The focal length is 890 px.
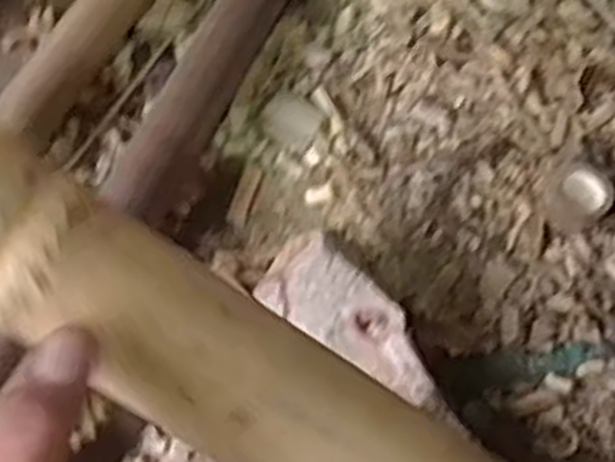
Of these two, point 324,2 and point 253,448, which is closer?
point 253,448

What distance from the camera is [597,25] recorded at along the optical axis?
73.8 cm

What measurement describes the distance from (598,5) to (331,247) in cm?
34.1

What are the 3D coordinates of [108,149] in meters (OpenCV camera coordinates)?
(-0.152, -0.062, 0.666)

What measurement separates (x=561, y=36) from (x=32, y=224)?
1.836 feet

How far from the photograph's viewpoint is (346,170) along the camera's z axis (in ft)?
2.21

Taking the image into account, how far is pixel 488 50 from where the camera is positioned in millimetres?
715

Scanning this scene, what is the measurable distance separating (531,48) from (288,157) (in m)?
0.22

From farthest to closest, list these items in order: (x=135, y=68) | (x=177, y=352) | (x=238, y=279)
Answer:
1. (x=135, y=68)
2. (x=238, y=279)
3. (x=177, y=352)

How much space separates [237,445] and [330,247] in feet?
0.93

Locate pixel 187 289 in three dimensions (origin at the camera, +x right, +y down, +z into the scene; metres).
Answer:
(-0.041, 0.019, 0.302)

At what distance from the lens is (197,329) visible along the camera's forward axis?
0.30 metres

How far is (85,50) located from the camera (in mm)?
657

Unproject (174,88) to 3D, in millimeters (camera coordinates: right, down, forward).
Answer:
(-96, -102, 625)

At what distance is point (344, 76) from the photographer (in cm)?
70.6

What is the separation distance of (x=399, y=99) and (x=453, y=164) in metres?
0.07

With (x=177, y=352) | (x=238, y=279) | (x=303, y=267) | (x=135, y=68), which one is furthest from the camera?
(x=135, y=68)

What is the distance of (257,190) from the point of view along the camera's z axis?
0.67m

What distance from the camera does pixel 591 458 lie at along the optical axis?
1.971 ft

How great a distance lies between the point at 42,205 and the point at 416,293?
1.302 ft

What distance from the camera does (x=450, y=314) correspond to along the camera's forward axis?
0.64 m

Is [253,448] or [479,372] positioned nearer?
[253,448]

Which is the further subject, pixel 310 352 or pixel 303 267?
pixel 303 267
